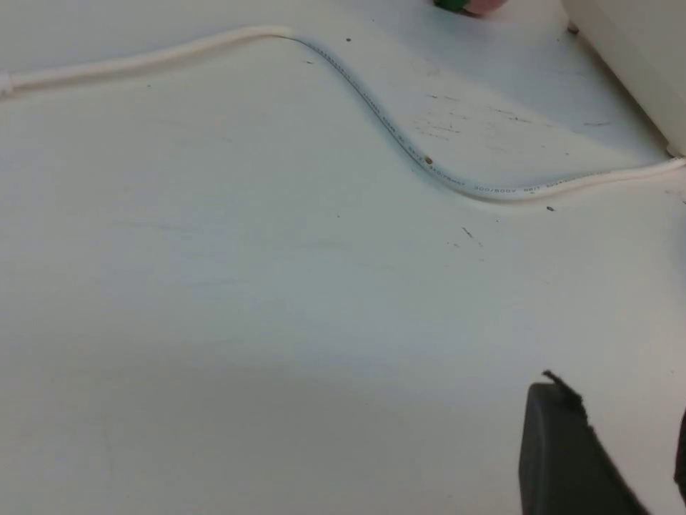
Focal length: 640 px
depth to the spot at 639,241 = 13.4 inches
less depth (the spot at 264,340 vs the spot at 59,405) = The spot at 59,405
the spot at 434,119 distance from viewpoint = 14.7 inches
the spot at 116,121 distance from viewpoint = 12.1 inches
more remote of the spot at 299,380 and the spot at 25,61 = The spot at 25,61
